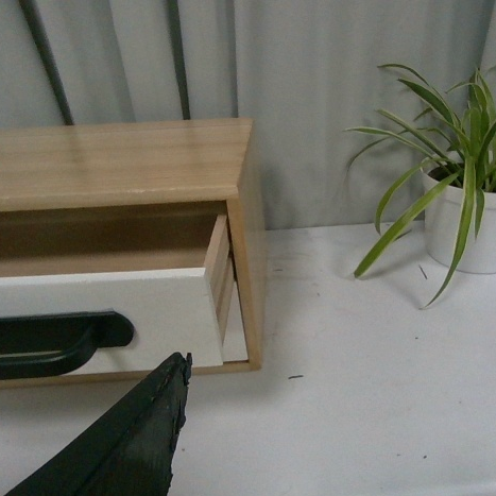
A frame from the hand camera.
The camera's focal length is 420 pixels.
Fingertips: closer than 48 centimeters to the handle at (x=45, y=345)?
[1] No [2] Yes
2
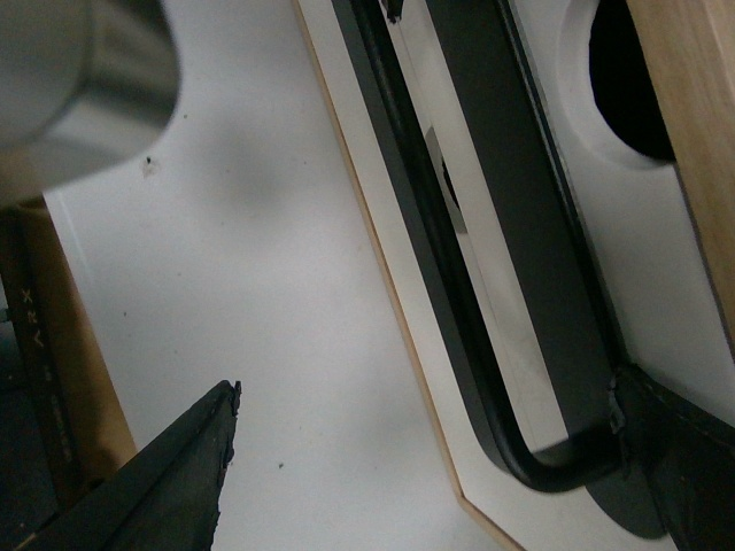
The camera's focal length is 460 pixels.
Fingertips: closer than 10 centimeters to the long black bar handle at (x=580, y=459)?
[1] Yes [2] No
1
